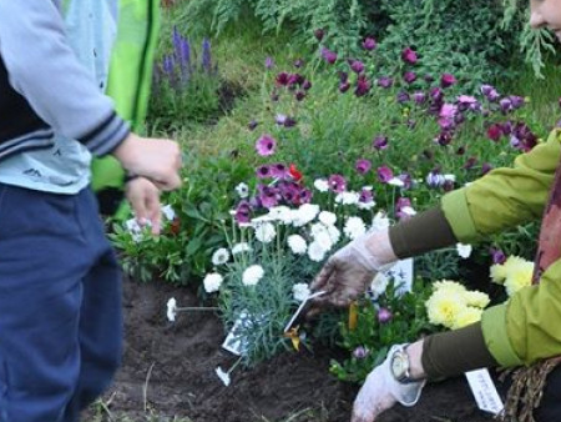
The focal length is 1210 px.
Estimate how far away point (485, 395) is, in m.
2.539
